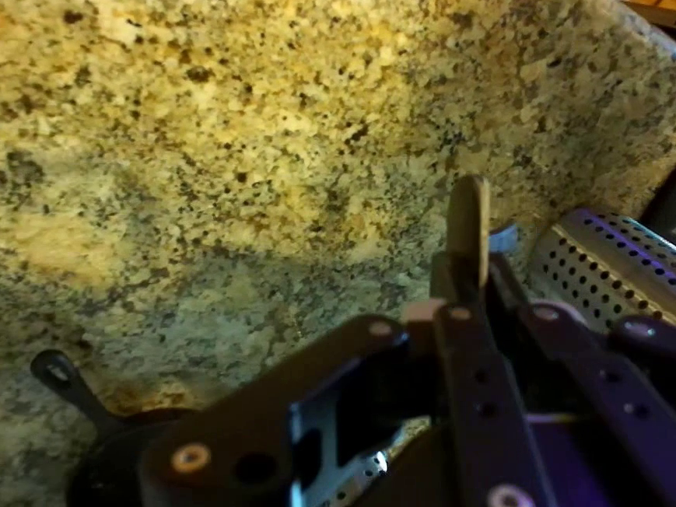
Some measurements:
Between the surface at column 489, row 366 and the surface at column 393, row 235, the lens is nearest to the surface at column 489, row 366.
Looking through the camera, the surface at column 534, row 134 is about 0.496 metres away.
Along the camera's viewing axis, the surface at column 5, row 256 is 0.418 metres out.
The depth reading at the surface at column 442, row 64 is 0.439 metres.
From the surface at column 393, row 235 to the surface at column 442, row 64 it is 0.151 metres.
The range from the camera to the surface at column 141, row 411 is 0.521 metres.
